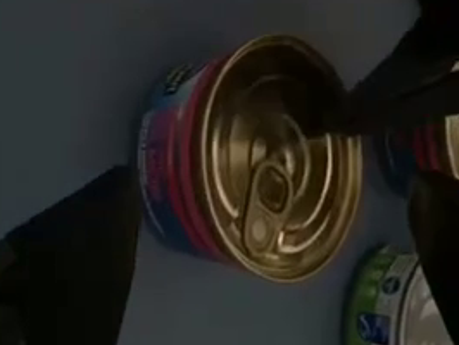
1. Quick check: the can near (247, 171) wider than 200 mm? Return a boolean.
False
